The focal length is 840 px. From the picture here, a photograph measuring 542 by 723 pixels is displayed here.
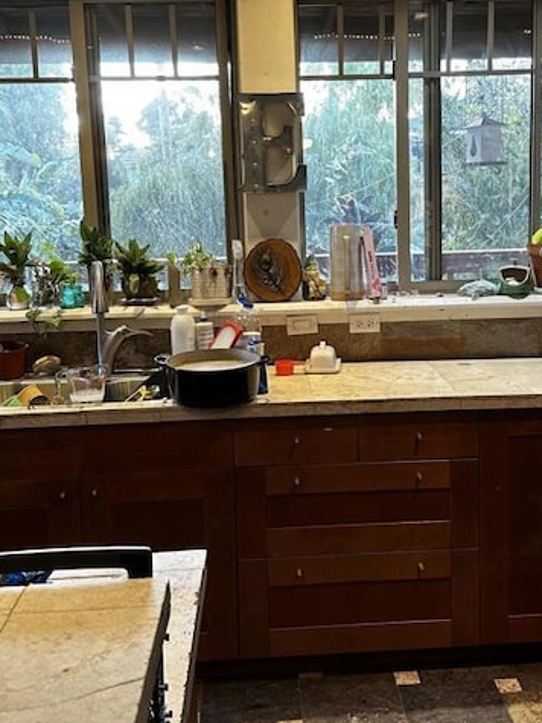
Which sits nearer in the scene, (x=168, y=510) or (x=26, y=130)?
(x=168, y=510)

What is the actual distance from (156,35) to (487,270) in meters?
1.60

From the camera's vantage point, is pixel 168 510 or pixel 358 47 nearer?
pixel 168 510

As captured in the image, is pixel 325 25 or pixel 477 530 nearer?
pixel 477 530

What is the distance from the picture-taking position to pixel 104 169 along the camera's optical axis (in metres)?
3.29

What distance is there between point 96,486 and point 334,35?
190 centimetres

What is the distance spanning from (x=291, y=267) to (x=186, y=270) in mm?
397

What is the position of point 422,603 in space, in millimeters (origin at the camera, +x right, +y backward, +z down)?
(488, -2705, 773)

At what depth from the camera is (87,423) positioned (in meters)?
2.63

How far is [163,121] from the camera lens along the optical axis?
10.7ft

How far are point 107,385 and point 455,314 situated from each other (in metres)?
1.29

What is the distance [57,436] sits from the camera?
2649 millimetres

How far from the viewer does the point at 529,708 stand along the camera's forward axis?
252 cm

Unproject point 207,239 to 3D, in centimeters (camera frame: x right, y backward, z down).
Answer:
(-25, -334, -49)

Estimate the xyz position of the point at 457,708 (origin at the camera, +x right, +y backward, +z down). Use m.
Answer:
(0.56, -2.55, 1.04)

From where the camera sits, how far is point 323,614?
107 inches

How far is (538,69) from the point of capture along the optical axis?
3.16 m

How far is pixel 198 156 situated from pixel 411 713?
2118 mm

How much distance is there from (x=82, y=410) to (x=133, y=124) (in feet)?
4.09

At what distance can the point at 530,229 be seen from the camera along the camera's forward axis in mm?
3286

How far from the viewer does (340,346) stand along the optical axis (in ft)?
10.4
